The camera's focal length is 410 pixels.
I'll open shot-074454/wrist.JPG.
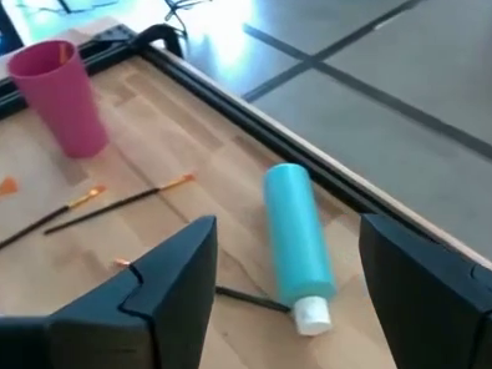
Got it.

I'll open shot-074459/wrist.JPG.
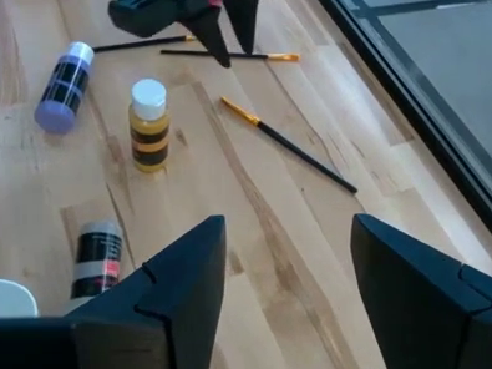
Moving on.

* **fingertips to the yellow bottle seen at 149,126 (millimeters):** 253
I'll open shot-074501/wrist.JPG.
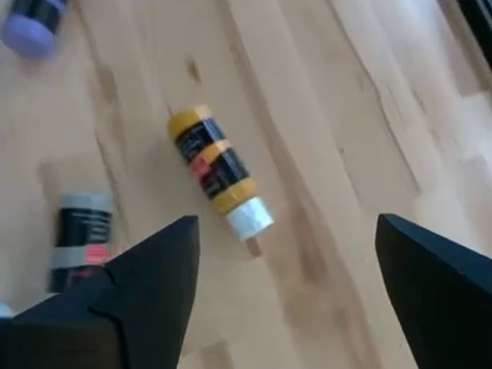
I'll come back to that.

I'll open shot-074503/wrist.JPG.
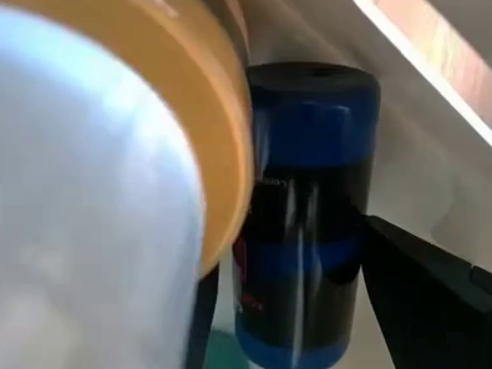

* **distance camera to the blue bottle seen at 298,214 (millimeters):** 85
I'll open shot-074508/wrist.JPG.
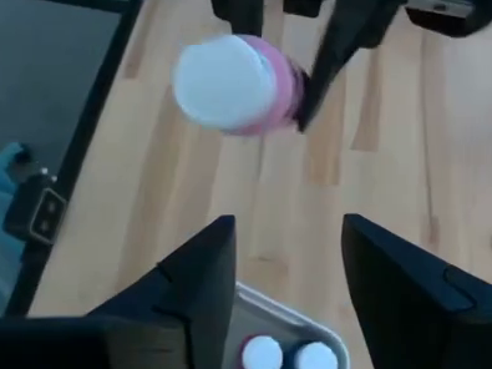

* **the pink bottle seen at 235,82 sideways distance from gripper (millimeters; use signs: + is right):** -17
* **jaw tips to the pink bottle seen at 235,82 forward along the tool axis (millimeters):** 20
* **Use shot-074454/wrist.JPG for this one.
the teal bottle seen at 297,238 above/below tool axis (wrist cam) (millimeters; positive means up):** -128
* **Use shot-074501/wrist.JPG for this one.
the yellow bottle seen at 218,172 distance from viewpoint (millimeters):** 274
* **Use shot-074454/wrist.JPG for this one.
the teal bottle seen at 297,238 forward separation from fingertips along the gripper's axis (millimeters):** 213
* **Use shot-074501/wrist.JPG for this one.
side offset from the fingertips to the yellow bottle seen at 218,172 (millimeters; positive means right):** -39
